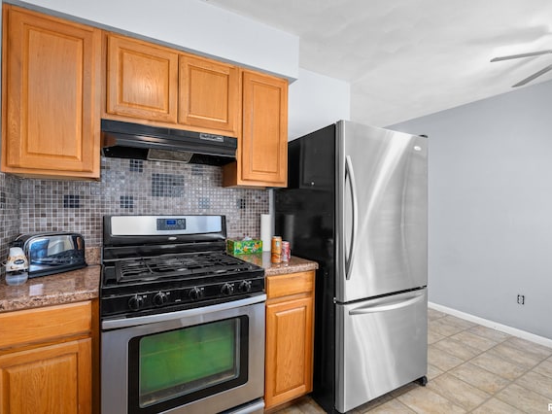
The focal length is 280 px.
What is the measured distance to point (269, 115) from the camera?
2.05 meters

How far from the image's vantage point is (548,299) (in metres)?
2.80

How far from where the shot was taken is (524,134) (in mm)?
3000

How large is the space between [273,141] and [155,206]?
96 centimetres

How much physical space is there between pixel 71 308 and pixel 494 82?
12.8ft

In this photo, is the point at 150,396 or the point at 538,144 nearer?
the point at 150,396

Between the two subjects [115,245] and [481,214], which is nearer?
[115,245]

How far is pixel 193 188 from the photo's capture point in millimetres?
2086

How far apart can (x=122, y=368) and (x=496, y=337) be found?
3.49 metres

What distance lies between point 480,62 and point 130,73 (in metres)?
2.81

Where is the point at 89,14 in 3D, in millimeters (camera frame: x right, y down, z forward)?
(-990, -1024, 1452)

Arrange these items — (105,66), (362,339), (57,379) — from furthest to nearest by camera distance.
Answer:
(362,339)
(105,66)
(57,379)

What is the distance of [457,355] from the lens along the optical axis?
102 inches

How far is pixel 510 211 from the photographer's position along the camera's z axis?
10.1 ft

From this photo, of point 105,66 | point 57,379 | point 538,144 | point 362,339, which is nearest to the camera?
point 57,379

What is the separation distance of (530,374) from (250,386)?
2339 mm

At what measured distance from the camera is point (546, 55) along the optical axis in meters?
2.38

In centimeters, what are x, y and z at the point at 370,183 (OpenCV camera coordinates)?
(61, -15, 183)

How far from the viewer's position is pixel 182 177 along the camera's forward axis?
2.04 m

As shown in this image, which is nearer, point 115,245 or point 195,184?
point 115,245

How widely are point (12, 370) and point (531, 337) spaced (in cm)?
411

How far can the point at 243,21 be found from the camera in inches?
75.2

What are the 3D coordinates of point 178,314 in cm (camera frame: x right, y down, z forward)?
(-48, 52, 134)
